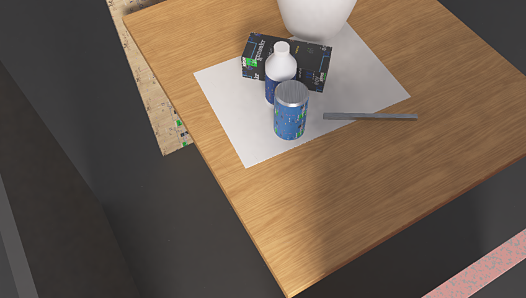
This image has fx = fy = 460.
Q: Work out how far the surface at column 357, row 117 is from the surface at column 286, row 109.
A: 19.2 centimetres
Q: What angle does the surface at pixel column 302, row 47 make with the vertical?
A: 90°
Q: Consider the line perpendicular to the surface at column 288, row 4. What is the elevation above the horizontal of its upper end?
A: 8°
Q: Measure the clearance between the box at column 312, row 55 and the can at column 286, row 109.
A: 8.0 centimetres
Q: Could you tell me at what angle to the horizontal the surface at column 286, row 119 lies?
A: 90°
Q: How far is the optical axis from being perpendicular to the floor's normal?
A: 58°
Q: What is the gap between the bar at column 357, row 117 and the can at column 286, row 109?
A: 4.5 centimetres
